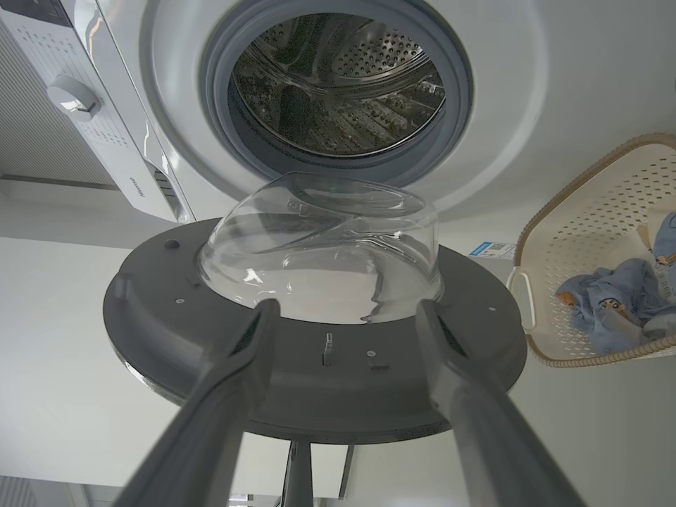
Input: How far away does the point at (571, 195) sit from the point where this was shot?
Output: Approximately 46.7 centimeters
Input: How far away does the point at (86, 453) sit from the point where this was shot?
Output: Approximately 129.6 centimeters
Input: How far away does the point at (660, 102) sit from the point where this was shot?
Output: Approximately 35.5 centimeters
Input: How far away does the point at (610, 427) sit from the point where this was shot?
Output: Approximately 49.3 centimeters
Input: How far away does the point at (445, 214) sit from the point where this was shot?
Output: Approximately 58.5 centimeters
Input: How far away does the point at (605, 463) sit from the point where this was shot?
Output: Approximately 49.3 centimeters
